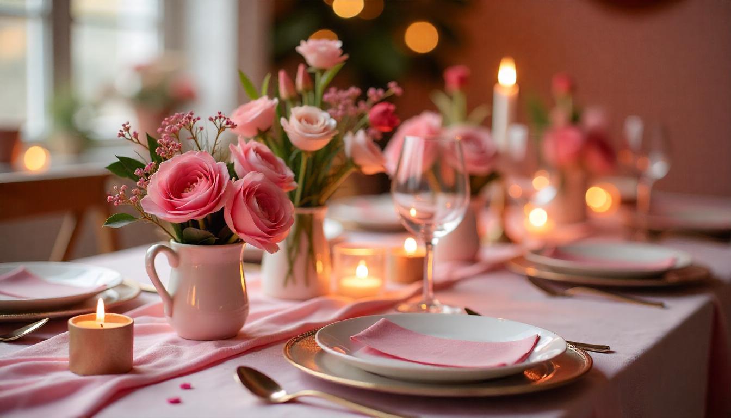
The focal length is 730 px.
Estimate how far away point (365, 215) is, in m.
1.836
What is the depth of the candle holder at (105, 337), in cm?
72.6
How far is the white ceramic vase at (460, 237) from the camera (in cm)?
145.9
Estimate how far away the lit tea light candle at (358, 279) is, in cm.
114.8
